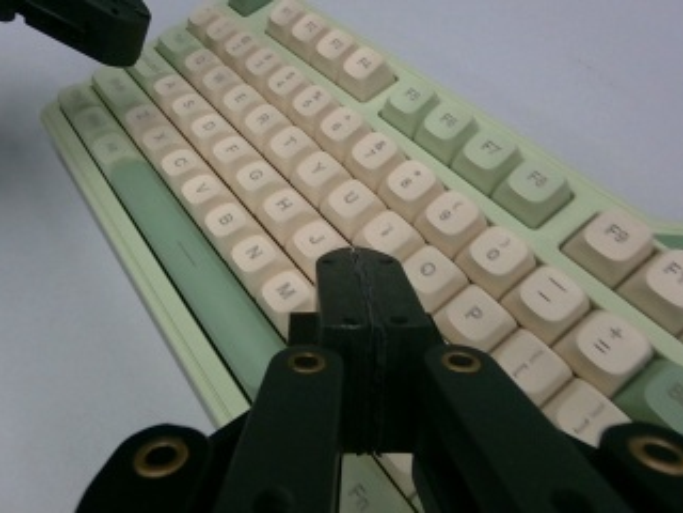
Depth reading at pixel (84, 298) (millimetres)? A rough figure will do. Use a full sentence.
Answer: As far as I can tell, pixel (84, 298) is 184 mm from the camera.
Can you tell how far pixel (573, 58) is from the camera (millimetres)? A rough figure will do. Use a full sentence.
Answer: From where the picture was taken, pixel (573, 58) is about 239 mm away.
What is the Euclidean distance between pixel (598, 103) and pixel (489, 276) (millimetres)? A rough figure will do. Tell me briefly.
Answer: Pixel (598, 103) and pixel (489, 276) sit about 134 mm from each other.
